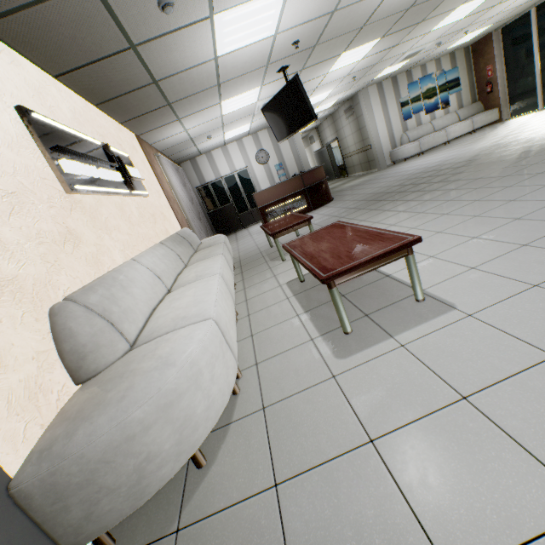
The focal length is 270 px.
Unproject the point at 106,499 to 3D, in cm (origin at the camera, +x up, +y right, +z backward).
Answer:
(-100, -73, -120)

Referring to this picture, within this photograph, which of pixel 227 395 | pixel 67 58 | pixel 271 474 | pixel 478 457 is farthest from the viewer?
pixel 67 58

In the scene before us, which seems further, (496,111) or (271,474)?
(496,111)

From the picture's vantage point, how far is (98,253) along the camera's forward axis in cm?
256

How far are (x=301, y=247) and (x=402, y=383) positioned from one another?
1.73 meters

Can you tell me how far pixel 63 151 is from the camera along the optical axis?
2525mm

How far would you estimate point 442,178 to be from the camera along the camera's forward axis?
5.92 meters

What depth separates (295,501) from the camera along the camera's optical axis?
1.20m

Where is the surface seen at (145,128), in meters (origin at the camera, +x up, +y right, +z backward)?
(3.06, -2.70, -5.77)

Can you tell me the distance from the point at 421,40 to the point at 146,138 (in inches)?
318

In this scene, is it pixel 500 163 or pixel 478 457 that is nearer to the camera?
pixel 478 457

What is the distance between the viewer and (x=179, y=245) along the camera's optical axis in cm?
458

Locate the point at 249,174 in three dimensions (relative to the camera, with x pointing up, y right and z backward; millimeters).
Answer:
(3889, -892, -10773)

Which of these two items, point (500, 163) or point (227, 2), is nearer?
point (227, 2)

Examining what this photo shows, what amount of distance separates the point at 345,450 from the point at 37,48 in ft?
14.1

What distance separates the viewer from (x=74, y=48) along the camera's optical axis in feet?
9.40

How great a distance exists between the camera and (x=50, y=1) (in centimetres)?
227

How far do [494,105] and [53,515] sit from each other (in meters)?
16.5

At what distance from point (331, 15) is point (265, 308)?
484cm

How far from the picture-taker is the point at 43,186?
7.19 ft

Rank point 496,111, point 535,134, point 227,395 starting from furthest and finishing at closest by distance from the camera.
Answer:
point 496,111 > point 535,134 > point 227,395

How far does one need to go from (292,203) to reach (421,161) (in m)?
5.19

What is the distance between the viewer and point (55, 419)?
1358mm
